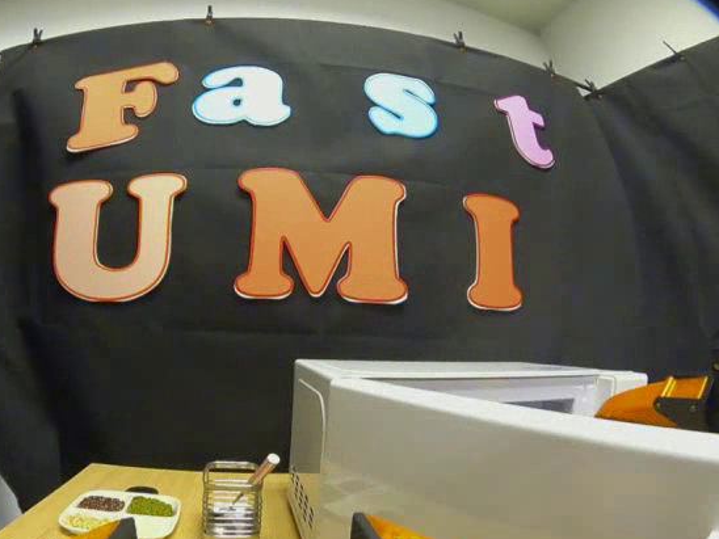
How far is pixel (151, 479) from me, looking through this camera?

23.2 inches

Can you tell how far pixel (225, 227) is from the camera?

33.1 inches

Judging by depth only, is pixel (297, 109) nearer to the viewer than pixel (114, 459)?

no

How far is pixel (411, 504) from me, looking through this camera?

10.1 inches

How much distance separates the camera from pixel (97, 167)?

31.5 inches

Pixel (114, 298) — depth?

29.7 inches

